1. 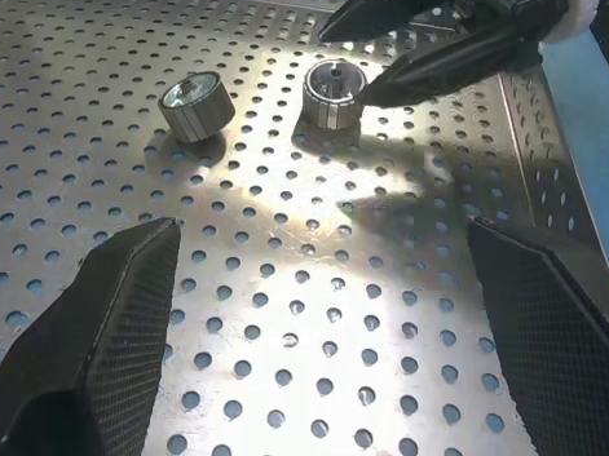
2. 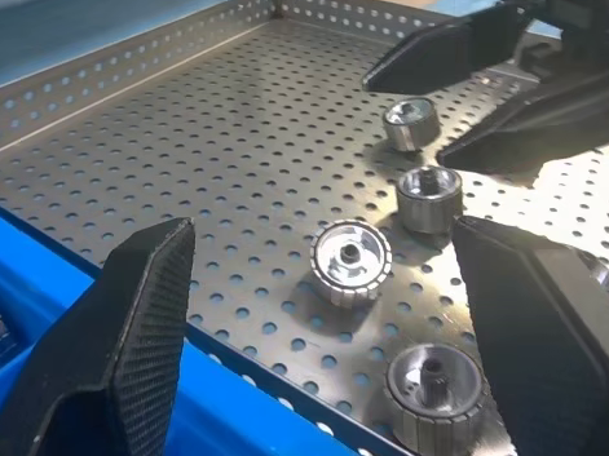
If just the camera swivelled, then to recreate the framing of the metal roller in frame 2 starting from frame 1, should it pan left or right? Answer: Left
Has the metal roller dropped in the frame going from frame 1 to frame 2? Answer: Yes
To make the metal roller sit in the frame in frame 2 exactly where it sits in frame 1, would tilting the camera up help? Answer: No
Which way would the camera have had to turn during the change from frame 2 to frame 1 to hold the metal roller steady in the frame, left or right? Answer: Left
